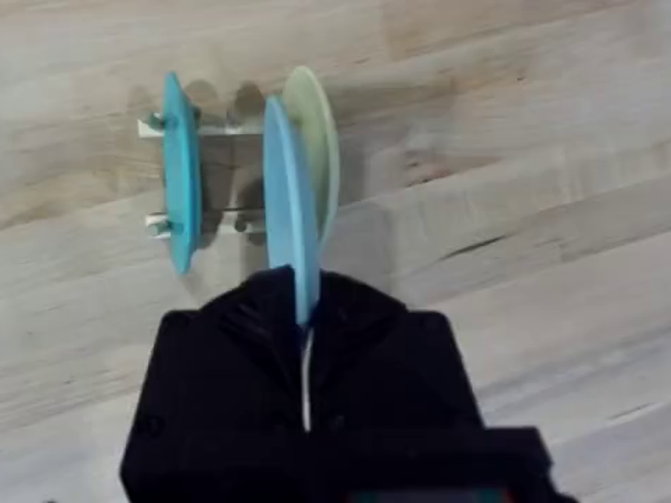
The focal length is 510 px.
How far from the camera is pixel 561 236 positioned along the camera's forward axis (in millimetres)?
415

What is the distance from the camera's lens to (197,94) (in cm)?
34.8

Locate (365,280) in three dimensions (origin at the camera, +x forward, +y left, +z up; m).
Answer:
(0.387, -0.022, -0.022)

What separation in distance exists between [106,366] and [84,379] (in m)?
0.018

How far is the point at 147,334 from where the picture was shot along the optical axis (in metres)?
0.359

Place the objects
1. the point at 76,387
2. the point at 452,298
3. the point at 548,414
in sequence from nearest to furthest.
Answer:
the point at 76,387 < the point at 452,298 < the point at 548,414

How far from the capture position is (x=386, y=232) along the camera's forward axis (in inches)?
15.21

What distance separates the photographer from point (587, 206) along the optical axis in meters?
0.417

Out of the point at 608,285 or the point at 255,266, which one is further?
the point at 608,285

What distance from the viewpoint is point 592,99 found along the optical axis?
408 mm

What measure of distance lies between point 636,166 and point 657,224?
51 mm

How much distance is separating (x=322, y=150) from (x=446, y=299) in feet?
0.628

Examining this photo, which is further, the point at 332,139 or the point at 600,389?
the point at 600,389

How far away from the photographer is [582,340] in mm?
429

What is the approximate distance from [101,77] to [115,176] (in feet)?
0.220

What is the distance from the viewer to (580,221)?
0.417 meters

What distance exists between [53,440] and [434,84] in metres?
0.378

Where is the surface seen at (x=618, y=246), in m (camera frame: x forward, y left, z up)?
(0.426, -0.226, 0.004)

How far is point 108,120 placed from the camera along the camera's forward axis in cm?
33.8

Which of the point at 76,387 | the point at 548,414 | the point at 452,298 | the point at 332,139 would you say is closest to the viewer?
the point at 332,139

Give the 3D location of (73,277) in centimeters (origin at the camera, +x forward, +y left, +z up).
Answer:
(34.4, 18.2, -1.8)

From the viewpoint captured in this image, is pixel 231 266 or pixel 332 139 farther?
pixel 231 266

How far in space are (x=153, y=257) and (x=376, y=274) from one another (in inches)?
6.45
